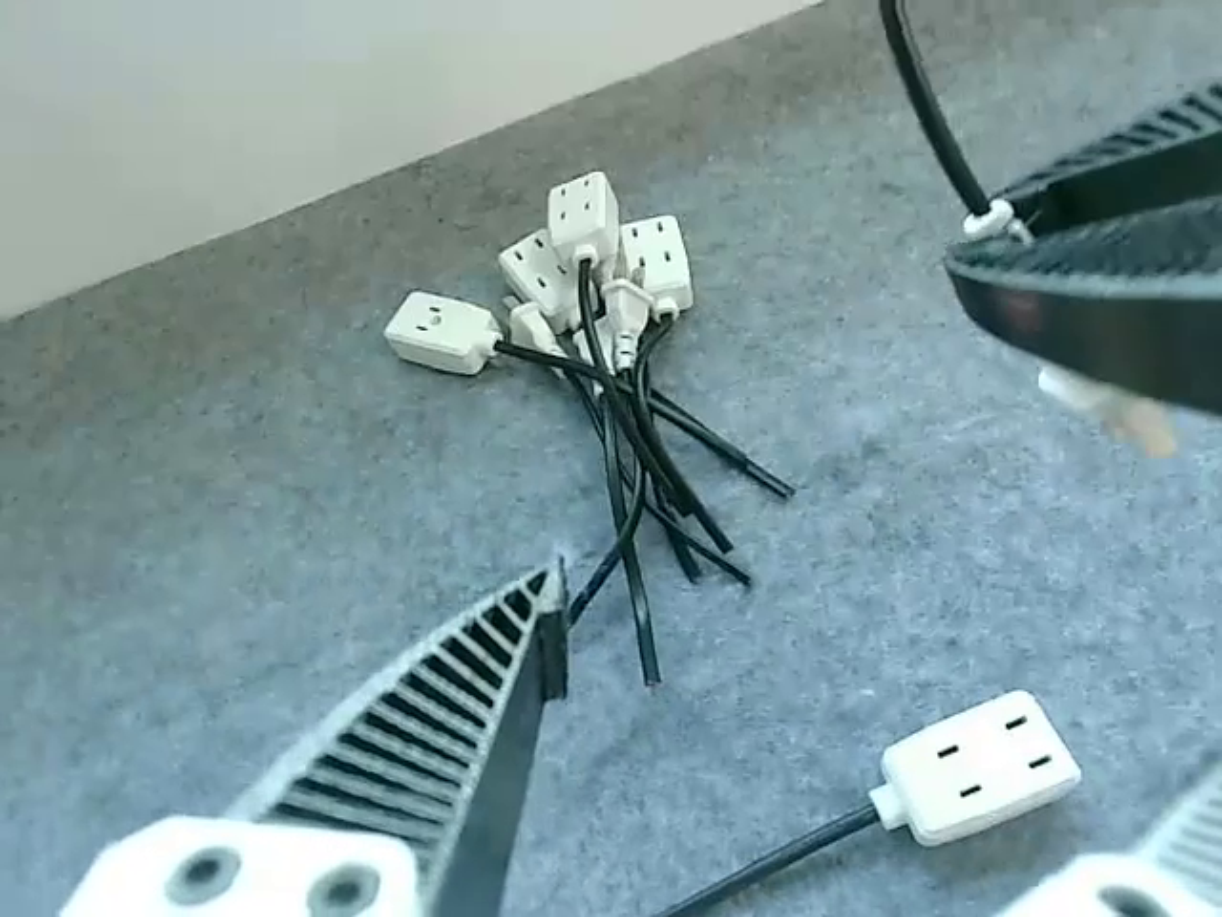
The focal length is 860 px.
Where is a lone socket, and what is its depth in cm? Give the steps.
Pixel: (978, 767)
Endpoints: (879, 811), (1058, 735)
Size in pixels = √((1058 − 879)² + (811 − 735)²) = 194 px
Real size ≈ 5.6 cm
Distance from the camera = focal length × real size ÷ size in pixels = 860 × 5.6 ÷ 194 = 24.8 cm
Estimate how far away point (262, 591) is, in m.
0.36
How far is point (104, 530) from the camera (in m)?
0.40
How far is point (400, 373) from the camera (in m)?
0.41
